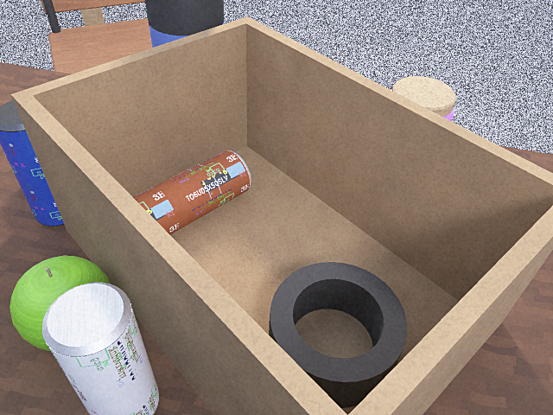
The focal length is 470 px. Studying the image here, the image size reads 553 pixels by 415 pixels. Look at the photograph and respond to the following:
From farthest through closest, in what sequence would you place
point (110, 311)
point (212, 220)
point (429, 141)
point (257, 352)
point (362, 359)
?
point (212, 220), point (429, 141), point (362, 359), point (110, 311), point (257, 352)

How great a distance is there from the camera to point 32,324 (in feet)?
1.208

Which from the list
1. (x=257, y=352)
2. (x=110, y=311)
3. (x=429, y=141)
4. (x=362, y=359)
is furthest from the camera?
(x=429, y=141)

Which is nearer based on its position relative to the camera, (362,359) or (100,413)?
(100,413)

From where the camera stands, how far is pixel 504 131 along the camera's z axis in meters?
2.090

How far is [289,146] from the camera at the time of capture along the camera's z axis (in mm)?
558

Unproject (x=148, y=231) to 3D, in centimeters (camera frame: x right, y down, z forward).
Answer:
(-8.0, 1.5, 29.2)

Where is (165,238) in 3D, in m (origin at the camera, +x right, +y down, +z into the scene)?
(-0.068, 0.019, 0.288)

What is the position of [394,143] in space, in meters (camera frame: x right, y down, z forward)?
(0.109, -0.059, 0.431)

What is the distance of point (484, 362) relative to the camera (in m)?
0.421

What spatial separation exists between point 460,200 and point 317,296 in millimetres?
152

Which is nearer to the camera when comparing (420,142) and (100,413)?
(100,413)

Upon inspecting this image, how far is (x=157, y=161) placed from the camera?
21.00 inches

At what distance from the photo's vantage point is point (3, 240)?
0.501 metres

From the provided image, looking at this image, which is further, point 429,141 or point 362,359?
point 429,141

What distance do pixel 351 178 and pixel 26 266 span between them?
34.8 cm

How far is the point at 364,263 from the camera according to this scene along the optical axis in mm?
494

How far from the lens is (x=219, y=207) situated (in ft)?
1.785

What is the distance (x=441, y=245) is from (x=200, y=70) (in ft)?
1.006

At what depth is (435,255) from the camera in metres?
0.459

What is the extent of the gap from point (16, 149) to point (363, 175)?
337mm

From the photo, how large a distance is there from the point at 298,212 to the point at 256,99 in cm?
14.5

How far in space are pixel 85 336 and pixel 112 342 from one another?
1.6 centimetres
